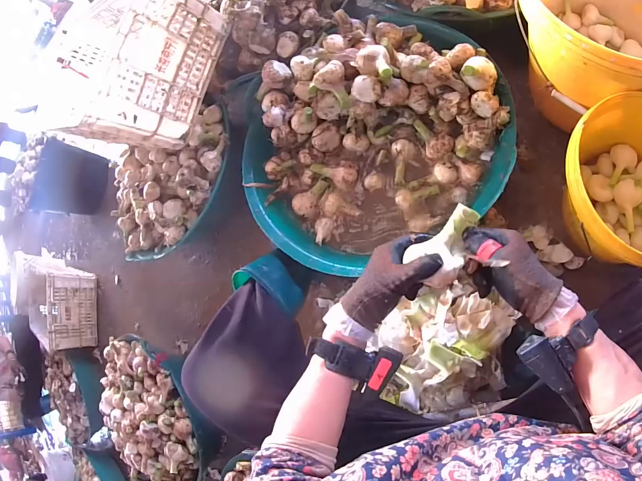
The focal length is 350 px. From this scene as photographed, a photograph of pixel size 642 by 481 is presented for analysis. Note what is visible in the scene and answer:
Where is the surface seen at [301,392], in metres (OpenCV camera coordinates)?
(-0.027, 0.165, 0.359)

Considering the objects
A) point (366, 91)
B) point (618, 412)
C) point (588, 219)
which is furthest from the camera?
point (366, 91)

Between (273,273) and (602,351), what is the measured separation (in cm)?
53.2

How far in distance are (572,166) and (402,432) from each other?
0.440 meters

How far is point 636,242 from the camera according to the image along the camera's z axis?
454mm

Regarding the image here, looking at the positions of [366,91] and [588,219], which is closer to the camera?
[588,219]

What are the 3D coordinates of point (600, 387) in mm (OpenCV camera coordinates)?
(276, 151, 246)

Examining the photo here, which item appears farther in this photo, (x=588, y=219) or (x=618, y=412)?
(x=588, y=219)

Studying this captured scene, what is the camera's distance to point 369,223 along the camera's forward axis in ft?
2.275

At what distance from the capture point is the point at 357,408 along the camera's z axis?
1.271 feet

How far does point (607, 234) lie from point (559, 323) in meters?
0.162

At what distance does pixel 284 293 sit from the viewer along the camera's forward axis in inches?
24.39

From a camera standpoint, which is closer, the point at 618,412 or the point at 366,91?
the point at 618,412

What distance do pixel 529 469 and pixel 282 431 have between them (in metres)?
0.254

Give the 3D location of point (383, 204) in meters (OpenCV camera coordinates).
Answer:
(0.117, -0.069, 0.656)

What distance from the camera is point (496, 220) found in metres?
0.621

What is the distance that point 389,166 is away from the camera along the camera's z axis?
26.13 inches

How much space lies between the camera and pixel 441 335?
49.2 centimetres

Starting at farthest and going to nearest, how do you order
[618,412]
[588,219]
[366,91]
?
[366,91]
[588,219]
[618,412]

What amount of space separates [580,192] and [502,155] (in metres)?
0.173

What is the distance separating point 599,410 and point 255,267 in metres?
0.581

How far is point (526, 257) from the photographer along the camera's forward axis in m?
0.317

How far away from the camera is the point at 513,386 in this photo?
547mm
